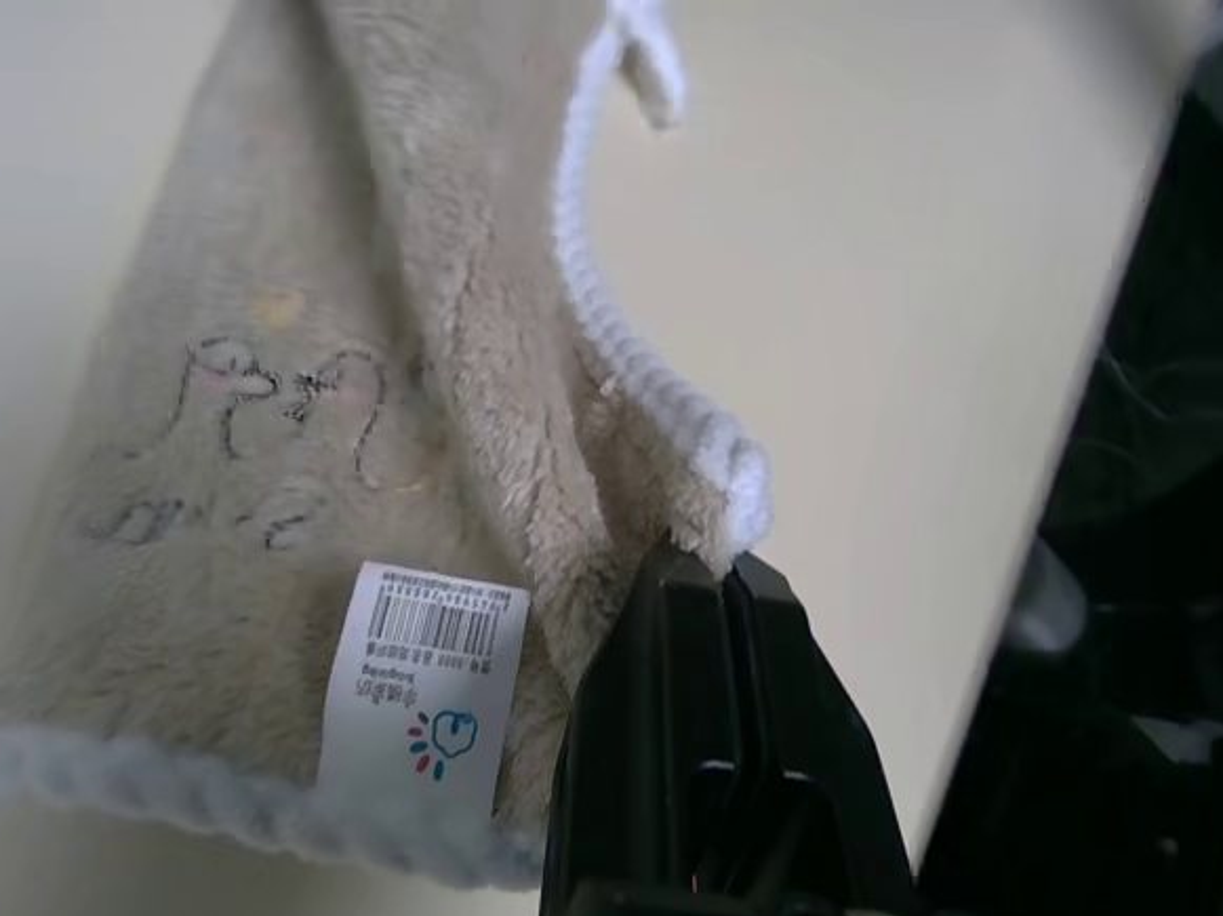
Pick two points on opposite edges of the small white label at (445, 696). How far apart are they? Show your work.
True size ≈ 3.0 cm
Edges: (331, 676), (507, 708)
Apparent size = sqrt((507 - 331)^2 + (708 - 676)^2) = 179 px
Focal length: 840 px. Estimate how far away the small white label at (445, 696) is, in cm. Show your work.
Distance from the camera = focal length * true size / apparent size = 840 * 3.0 / 179 = 14.1 cm
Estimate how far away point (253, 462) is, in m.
0.17
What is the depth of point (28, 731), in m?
0.15
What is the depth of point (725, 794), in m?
0.09
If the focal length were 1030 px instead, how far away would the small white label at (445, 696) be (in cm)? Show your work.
Distance from the camera = focal length * true size / apparent size = 1030 * 3.0 / 179 = 17.3 cm
